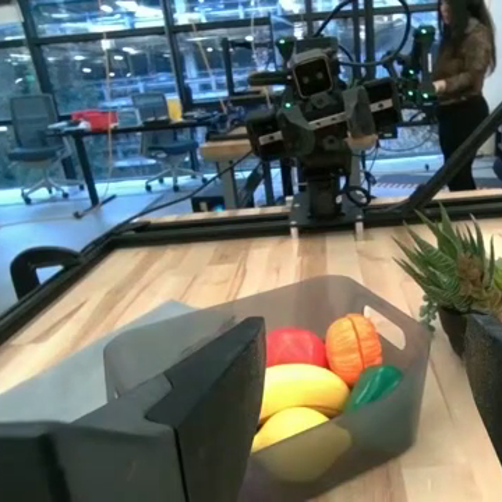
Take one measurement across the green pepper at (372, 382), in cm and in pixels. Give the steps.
Actual size ≈ 3.8 cm
Edge pixels: (347, 398), (396, 369)
Size in pixels = √((396 - 347)² + (398 - 369)²) = 57 px
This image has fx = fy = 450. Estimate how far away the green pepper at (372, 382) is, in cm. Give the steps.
Depth = focal length × actual size / size in pixels = 450 × 3.8 / 57 = 30.0 cm
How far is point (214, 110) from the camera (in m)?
4.136
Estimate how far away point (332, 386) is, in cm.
30.4
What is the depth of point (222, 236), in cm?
76.7
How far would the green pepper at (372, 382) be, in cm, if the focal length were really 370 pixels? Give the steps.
Depth = focal length × actual size / size in pixels = 370 × 3.8 / 57 = 24.7 cm
